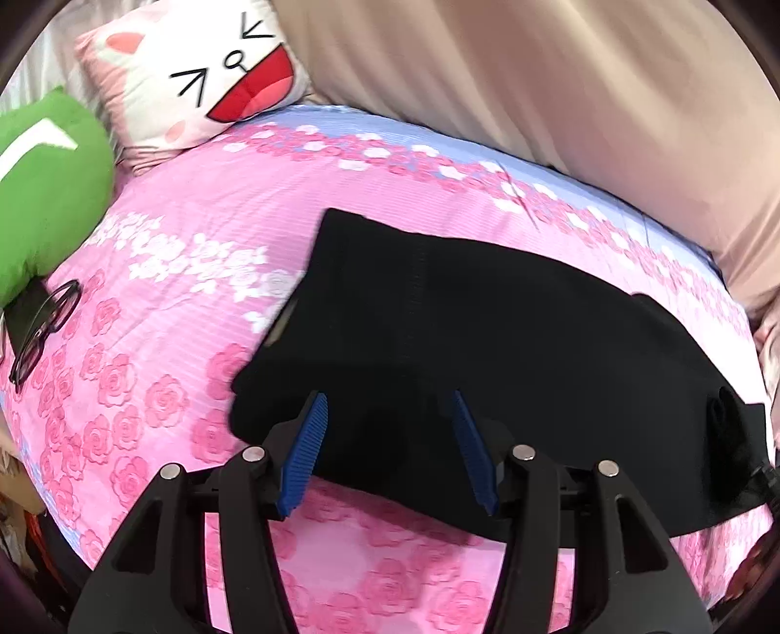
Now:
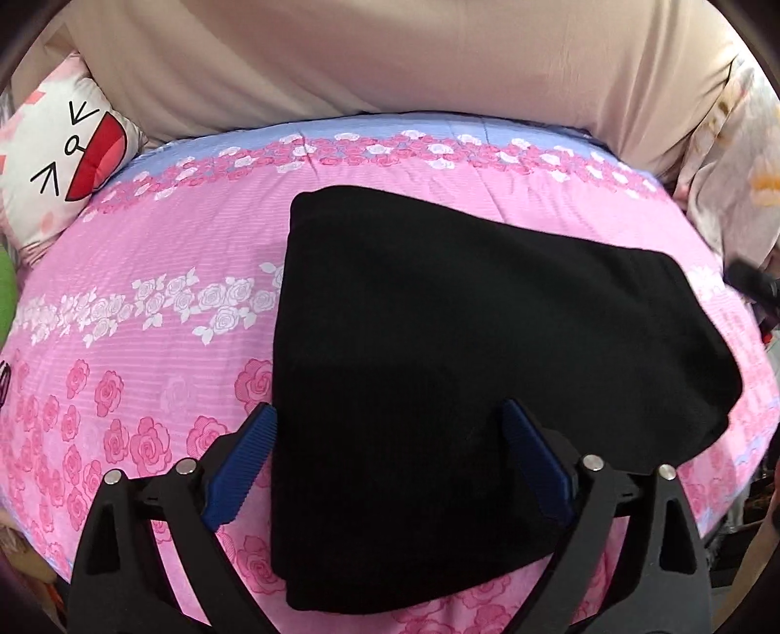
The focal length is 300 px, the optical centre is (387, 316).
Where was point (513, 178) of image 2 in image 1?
[669, 296]
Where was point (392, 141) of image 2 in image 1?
[584, 216]
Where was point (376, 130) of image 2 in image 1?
[567, 195]
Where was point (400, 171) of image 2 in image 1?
[601, 258]
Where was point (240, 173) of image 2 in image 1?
[452, 186]
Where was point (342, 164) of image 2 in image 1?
[554, 226]
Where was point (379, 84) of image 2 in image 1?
[583, 152]
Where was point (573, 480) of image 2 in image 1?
on the gripper
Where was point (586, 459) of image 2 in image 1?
on the gripper
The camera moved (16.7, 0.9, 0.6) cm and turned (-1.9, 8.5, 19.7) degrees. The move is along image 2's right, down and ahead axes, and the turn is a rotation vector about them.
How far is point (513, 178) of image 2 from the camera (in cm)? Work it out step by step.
In image 1: (669, 296)
Lens distortion: too large to triangulate
Depth ≈ 33.8 cm
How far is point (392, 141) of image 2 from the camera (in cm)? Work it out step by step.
In image 1: (584, 216)
Lens distortion: too large to triangulate
Depth ≈ 38.7 cm
